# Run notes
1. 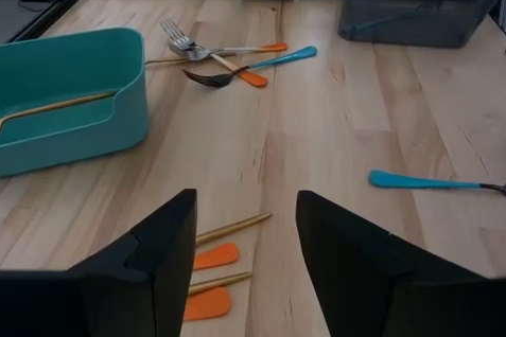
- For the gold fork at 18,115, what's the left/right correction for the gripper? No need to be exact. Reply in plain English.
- From here, 22 centimeters left.
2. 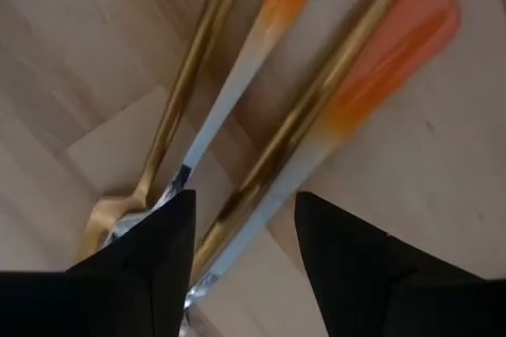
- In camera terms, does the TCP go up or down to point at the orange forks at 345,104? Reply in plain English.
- Nudge it up.
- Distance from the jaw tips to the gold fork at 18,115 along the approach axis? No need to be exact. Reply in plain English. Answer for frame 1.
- It's 24 centimeters.
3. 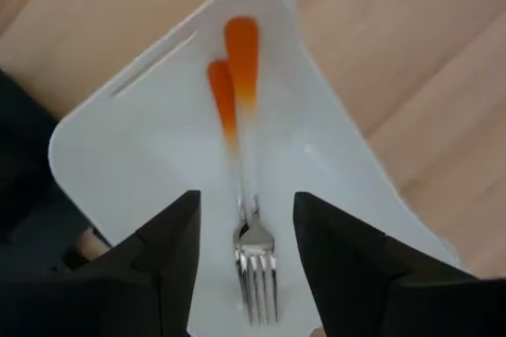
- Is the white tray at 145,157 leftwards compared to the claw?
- yes
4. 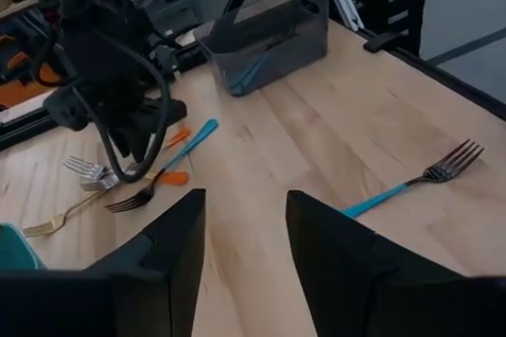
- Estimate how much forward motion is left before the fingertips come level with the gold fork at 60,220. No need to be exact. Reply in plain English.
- 30 centimeters ahead.
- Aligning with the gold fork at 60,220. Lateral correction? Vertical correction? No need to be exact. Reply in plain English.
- 23 centimeters left and 19 centimeters down in the gripper frame.
